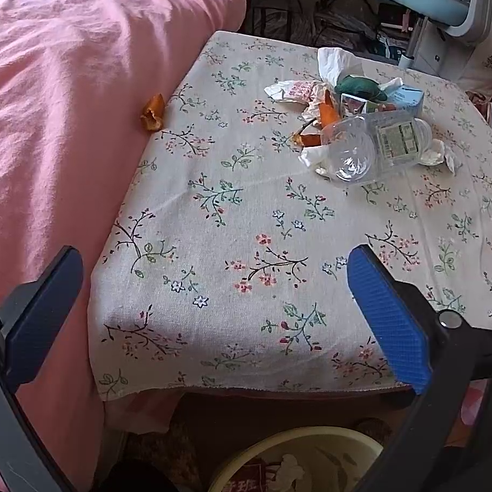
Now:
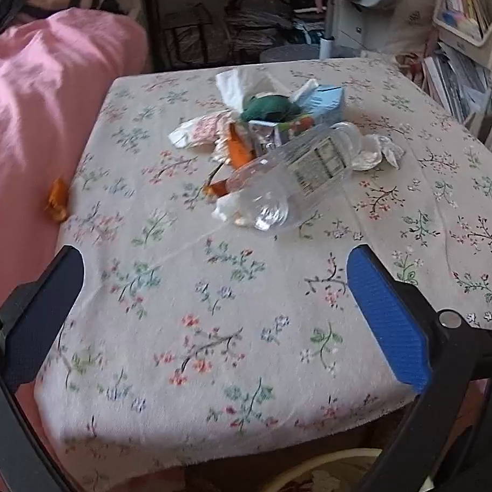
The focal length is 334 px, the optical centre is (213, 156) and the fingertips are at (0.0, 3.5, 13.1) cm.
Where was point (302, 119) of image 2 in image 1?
[387, 104]
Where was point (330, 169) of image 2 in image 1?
[407, 146]
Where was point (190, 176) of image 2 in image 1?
[280, 126]
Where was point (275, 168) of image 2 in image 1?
[363, 131]
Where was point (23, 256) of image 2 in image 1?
[114, 149]
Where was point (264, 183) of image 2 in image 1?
[353, 139]
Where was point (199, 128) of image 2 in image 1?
[296, 88]
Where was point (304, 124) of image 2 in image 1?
[389, 108]
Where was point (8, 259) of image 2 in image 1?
[100, 147]
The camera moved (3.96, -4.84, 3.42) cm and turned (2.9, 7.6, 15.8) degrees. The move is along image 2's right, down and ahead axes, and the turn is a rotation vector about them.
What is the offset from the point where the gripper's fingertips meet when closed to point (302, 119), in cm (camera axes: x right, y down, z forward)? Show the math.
Match in image 1: (387, 104)
Lens distortion: too large to triangulate
Estimated depth ≈ 33.1 cm
Right of the camera ≈ 9.1 cm
Down from the camera ≈ -3.8 cm
Offset = (right, down, depth) - fingertips = (9.1, -3.8, 33.1) - (0.0, 3.5, 13.1) = (9.1, -7.3, 20.0) cm
Is that point where the fingertips would close? no
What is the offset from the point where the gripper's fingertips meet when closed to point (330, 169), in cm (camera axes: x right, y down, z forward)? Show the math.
Match in image 1: (407, 146)
Lens distortion: too large to triangulate
Estimated depth ≈ 25.8 cm
Right of the camera ≈ 9.5 cm
Down from the camera ≈ 1.0 cm
Offset = (right, down, depth) - fingertips = (9.5, 1.0, 25.8) - (0.0, 3.5, 13.1) = (9.5, -2.5, 12.7) cm
Is that point where the fingertips would close? no
